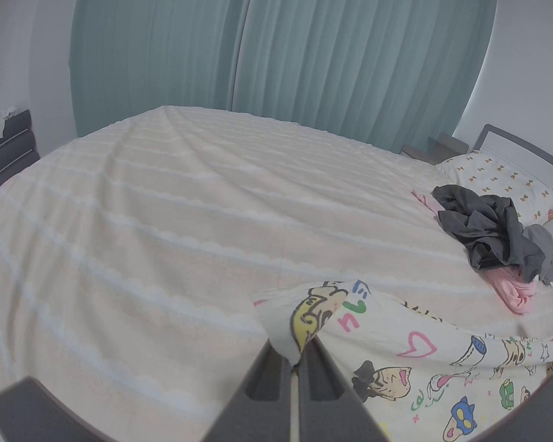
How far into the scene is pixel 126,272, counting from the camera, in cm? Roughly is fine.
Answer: roughly 17 cm
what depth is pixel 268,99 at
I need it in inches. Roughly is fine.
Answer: roughly 45 in
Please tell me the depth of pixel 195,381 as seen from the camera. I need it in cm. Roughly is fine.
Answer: roughly 11 cm
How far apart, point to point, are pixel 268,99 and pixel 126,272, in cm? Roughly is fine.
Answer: roughly 129 cm
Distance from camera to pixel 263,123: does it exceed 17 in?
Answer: yes
